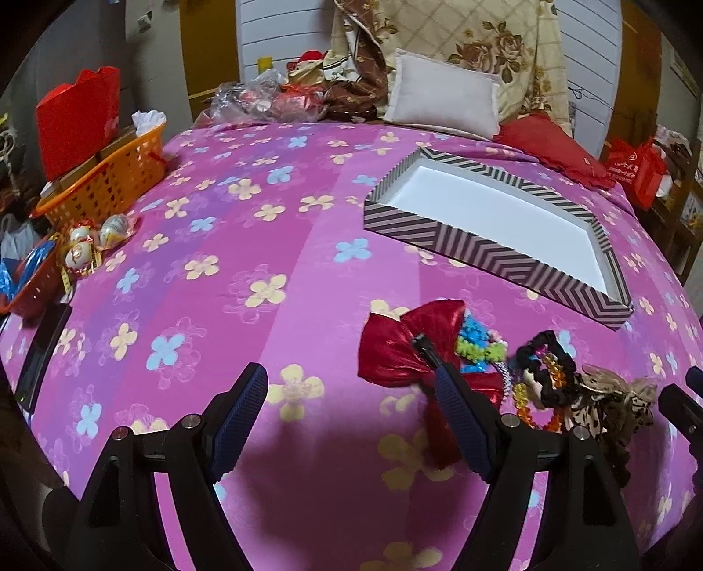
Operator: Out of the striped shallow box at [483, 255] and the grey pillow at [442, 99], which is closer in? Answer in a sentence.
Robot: That would be the striped shallow box.
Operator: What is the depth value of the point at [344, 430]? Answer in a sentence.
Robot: It's about 15.4 cm away.
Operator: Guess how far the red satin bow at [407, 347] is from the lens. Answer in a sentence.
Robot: The depth is 15.8 cm.
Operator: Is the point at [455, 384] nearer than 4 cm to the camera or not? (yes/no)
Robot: no
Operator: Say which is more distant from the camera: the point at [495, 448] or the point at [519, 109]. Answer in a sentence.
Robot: It would be the point at [519, 109].
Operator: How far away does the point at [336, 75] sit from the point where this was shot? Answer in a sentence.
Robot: It's about 70.8 cm away.
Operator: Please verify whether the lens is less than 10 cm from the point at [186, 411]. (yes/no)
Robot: no
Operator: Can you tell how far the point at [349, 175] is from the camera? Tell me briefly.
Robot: 37.9 cm from the camera.
